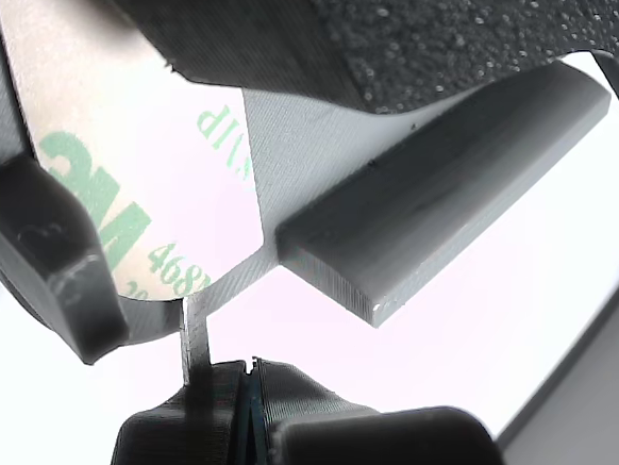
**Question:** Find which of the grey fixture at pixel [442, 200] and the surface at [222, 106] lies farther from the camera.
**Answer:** Looks like the grey fixture at pixel [442, 200].

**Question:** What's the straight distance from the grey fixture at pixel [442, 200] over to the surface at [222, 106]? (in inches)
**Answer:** approx 1.8 inches

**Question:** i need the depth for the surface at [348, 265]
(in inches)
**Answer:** Somewhere near 4.5 inches.

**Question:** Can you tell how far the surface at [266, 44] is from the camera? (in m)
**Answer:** Approximately 0.060 meters.

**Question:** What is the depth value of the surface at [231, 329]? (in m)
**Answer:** That's 0.218 meters.

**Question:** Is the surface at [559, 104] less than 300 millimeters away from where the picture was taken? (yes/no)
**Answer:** yes

